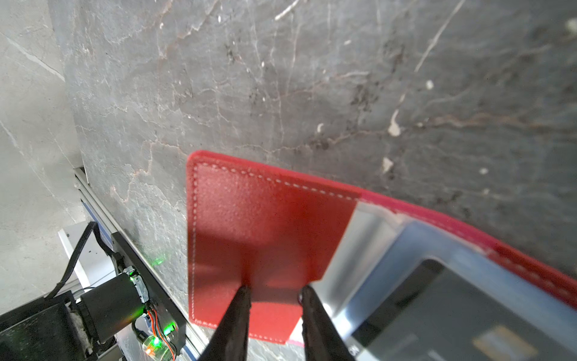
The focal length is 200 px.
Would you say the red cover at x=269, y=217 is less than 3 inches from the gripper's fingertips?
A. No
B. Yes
B
